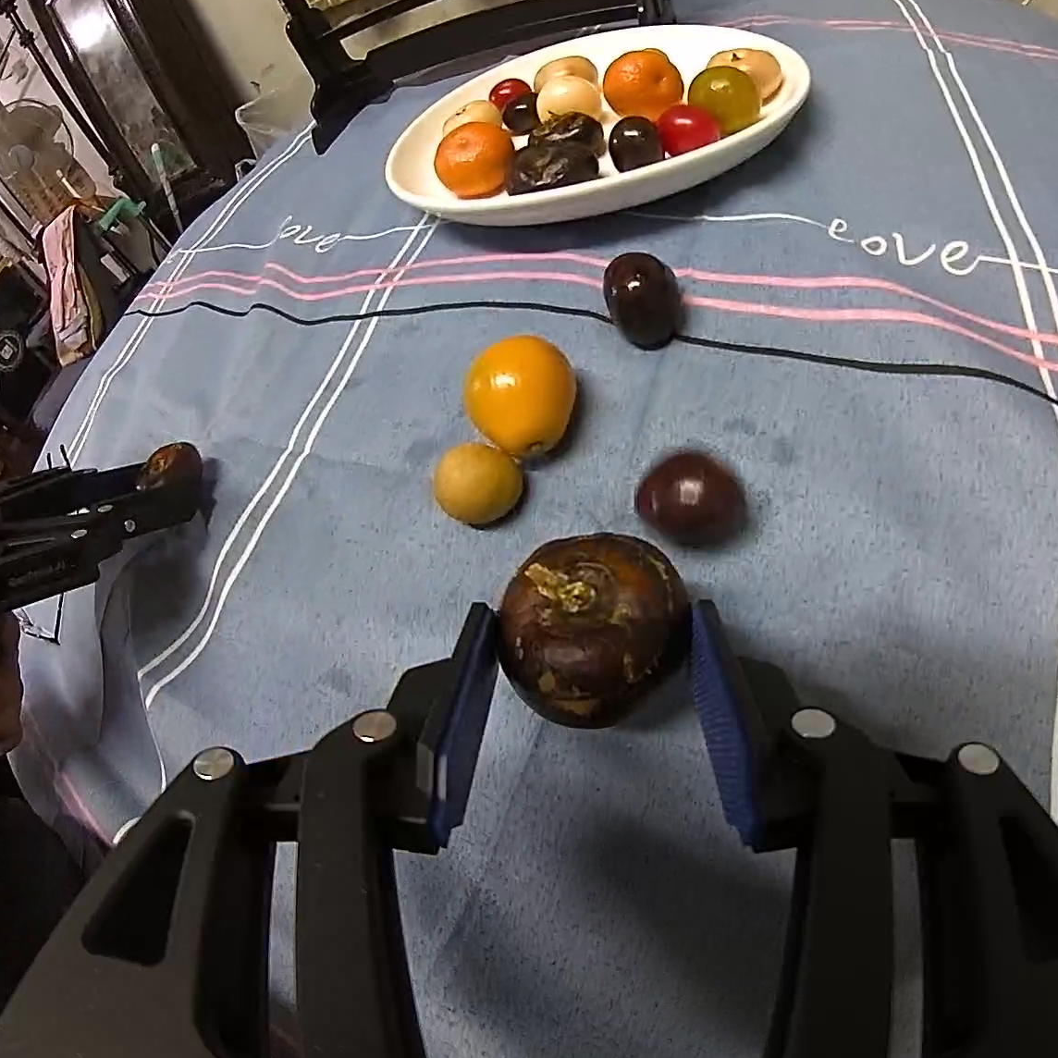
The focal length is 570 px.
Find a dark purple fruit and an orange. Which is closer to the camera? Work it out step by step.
Dark purple fruit: at (688, 498), depth ≈ 14.6 cm
Orange: at (519, 385), depth ≈ 17.7 cm
Compare the depths: 14.6 < 17.7
Answer: dark purple fruit
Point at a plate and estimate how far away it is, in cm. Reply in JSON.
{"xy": [688, 46], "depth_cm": 31.1}
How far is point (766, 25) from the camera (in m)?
0.334
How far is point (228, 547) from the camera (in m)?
0.213
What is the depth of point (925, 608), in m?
0.133
